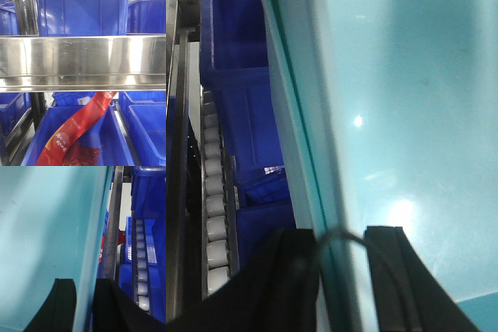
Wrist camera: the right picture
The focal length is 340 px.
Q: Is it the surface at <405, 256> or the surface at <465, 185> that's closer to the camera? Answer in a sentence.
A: Between the surface at <405, 256> and the surface at <465, 185>, the one closer to the camera is the surface at <405, 256>.
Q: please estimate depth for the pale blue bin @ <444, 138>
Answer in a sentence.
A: Along the camera's viewing axis, the pale blue bin @ <444, 138> is 9 in out.
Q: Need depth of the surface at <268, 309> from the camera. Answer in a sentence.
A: The distance from the camera to the surface at <268, 309> is 3 in.
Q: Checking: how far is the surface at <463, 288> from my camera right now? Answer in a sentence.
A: In camera coordinates, the surface at <463, 288> has a depth of 9 in.
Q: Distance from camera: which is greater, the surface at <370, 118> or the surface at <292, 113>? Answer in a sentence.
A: Between the surface at <370, 118> and the surface at <292, 113>, the greater distance from the camera belongs to the surface at <370, 118>.
